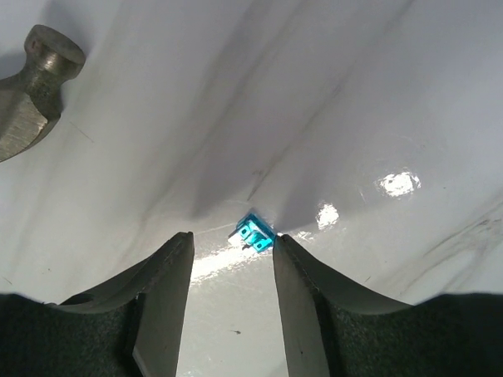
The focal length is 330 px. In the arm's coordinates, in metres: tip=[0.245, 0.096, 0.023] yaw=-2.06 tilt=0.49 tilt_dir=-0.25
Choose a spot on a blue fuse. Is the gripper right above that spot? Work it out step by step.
Blue fuse: at (252, 228)
Going straight down, the gripper lands at: (230, 229)
Offset right in the image ~ 0.011 m
Offset up in the image ~ 0.003 m
Image right, in the arm's axes = (cos(yaw), sin(yaw)) = (cos(-2.06), sin(-2.06)) = (-0.470, -0.883)
Image up, in the arm's axes = (-sin(yaw), cos(yaw)) = (0.883, -0.470)
Move = offset right * image right + offset up * image up = 0.011 * (-0.470, -0.883) + 0.003 * (0.883, -0.470) = (-0.003, -0.011) m
New position = tip + move = (0.245, 0.096) + (-0.003, -0.011) = (0.242, 0.085) m
Length of the move = sqrt((-0.003)**2 + (-0.011)**2) = 0.011 m
Lined up (within 0.02 m)? 0.011 < 0.02, so yes
